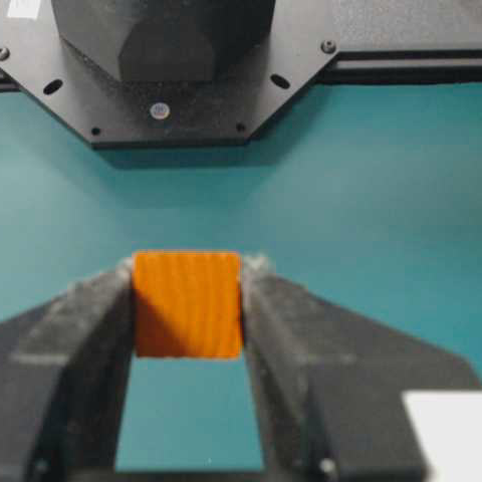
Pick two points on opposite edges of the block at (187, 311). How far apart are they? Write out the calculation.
Actual span: about 2.4 cm
Edge pixels: (187, 251), (187, 357)
Span in the image = 357 - 251 = 106 px
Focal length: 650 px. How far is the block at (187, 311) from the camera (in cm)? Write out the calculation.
Distance = focal length * actual span / span in the image = 650 * 2.4 / 106 = 14.7 cm
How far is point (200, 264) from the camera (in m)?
0.14
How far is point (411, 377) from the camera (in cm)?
8.1
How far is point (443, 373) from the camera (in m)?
0.08
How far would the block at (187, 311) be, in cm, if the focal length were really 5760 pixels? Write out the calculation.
Distance = focal length * actual span / span in the image = 5760 * 2.4 / 106 = 130.4 cm
